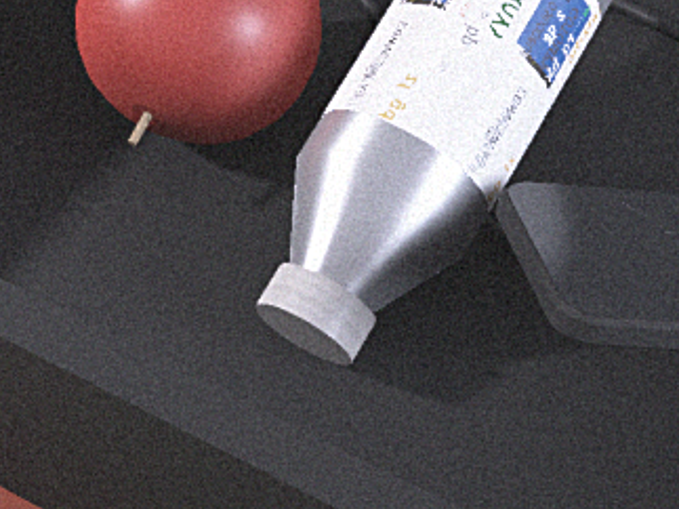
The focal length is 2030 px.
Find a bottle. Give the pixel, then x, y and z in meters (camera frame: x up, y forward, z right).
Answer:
[438,110], at (0.038, 0.539, 0.026)

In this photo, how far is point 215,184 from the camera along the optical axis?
0.602 m

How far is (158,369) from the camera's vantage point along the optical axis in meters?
0.470

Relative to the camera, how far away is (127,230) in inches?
23.27

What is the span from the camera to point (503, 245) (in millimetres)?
578

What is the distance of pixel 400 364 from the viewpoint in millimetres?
558

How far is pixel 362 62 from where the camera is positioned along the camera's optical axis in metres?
0.557
